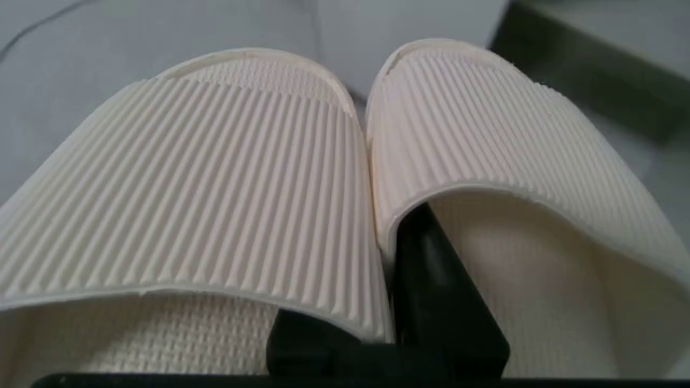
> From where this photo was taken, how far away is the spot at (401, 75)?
Roughly 134mm.
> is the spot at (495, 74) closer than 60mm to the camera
No.
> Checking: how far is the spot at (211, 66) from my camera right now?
Roughly 141mm.
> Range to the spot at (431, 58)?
Roughly 137mm.
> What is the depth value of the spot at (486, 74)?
Roughly 127mm.
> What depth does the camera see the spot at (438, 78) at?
Roughly 125mm.
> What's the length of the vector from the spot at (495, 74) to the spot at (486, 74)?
Roughly 3mm.
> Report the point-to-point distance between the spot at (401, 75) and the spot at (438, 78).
Roughly 16mm.
